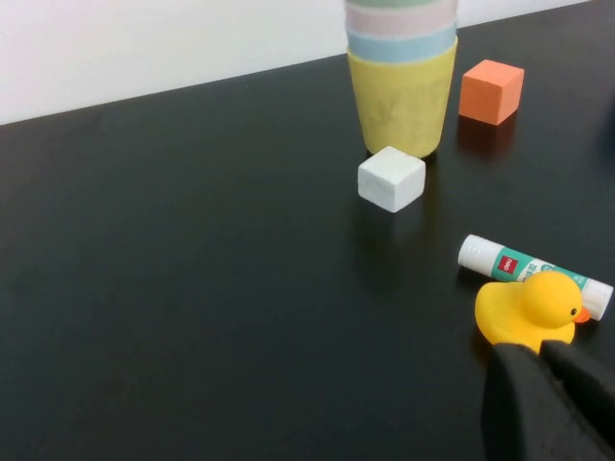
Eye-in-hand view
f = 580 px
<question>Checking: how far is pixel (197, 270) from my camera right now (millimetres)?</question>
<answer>Around 378 millimetres.</answer>
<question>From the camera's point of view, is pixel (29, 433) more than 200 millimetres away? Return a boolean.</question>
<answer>true</answer>
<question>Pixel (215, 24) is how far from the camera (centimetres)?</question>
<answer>Approximately 57.5 centimetres.</answer>
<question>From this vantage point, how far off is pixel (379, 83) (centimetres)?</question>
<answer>I'd estimate 41.9 centimetres.</answer>
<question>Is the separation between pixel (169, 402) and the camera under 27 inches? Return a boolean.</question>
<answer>true</answer>
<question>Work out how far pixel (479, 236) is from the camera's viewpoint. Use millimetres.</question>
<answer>I'd estimate 386 millimetres.</answer>
